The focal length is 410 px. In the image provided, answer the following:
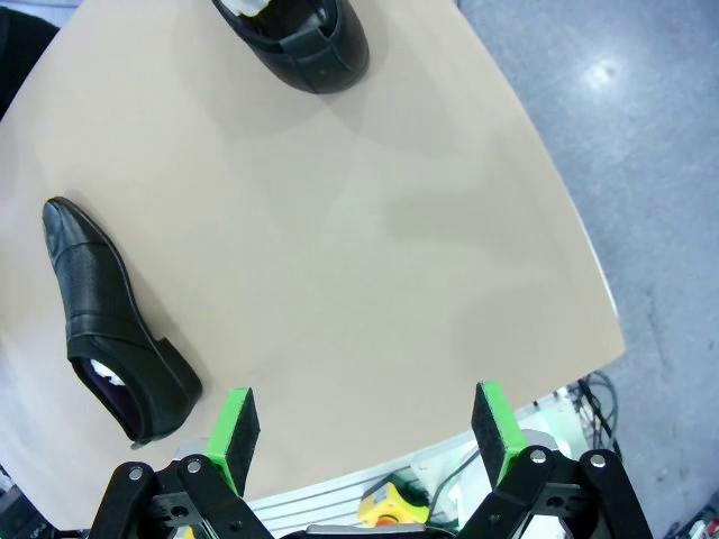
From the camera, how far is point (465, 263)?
31.8 cm

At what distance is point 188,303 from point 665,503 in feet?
7.17

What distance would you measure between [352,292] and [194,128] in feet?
0.65

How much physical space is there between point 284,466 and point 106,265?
0.29 m

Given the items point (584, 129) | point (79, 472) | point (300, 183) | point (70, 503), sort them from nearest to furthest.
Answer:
point (300, 183) < point (79, 472) < point (70, 503) < point (584, 129)

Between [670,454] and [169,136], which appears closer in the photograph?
[169,136]

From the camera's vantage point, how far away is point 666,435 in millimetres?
1245

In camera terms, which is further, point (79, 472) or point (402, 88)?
point (79, 472)

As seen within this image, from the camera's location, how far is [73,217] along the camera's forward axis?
0.34 meters

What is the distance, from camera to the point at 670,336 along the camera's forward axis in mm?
1142

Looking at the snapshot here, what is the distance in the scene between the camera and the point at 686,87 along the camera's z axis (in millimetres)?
896

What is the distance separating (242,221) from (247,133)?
0.248 ft

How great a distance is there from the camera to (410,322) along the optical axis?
0.34 meters

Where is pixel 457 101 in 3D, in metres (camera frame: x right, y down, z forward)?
(0.074, -0.133, 0.281)

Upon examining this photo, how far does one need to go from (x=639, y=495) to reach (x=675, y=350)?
2.474 feet

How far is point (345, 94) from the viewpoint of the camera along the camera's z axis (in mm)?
293

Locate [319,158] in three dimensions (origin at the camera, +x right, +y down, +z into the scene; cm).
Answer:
(-3.1, -9.4, 31.2)

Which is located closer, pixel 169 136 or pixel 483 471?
pixel 169 136

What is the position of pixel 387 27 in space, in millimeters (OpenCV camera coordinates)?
(21, -192, 271)

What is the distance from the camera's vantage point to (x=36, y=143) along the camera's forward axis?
349 millimetres

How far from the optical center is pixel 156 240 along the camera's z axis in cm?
35.8

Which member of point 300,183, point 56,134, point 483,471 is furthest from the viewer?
point 483,471

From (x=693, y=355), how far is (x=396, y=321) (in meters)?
1.48
